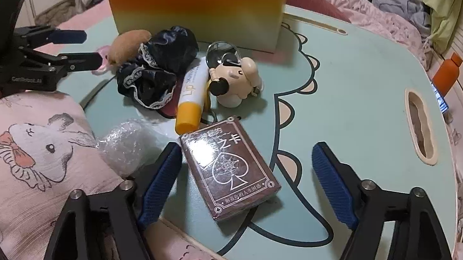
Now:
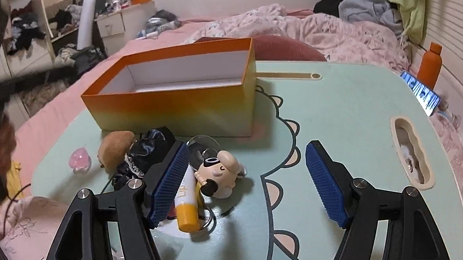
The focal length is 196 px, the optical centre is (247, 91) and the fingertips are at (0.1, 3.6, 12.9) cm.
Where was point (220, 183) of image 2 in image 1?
[233, 86]
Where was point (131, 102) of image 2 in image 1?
[160, 2]
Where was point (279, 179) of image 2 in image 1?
[292, 102]
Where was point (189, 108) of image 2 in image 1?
[220, 10]
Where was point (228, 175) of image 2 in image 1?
[244, 81]
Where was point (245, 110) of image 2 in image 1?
[275, 26]
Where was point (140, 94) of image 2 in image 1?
out of view
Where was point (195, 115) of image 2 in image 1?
[223, 19]
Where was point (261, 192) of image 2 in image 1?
[272, 109]
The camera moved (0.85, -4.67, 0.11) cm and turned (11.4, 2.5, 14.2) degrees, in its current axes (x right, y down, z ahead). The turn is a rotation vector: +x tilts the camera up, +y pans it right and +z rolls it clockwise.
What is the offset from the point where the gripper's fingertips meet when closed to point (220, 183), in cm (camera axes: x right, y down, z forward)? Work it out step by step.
Match in image 1: (233, 86)
Lens distortion: too large to triangulate
Estimated depth ≈ 13.9 cm
Right of the camera ≈ -2.1 cm
Down from the camera ≈ 7.1 cm
From the fingertips = (right, down, depth) - fingertips = (-2.1, 7.1, 13.9) - (0.1, 3.6, 12.9) = (-2.2, 3.5, 1.0) cm
Between the fingers? no
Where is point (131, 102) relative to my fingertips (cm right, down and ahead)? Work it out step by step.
Match in image 1: (160, 2)
Lens distortion: too large to triangulate
Estimated depth ≈ 19.5 cm
Right of the camera ≈ -13.2 cm
Down from the camera ≈ 1.2 cm
From the fingertips = (right, down, depth) - fingertips = (-13.2, 1.2, 19.5) - (0.1, 3.6, 12.9) = (-13.3, -2.4, 6.6) cm
Between the fingers? no
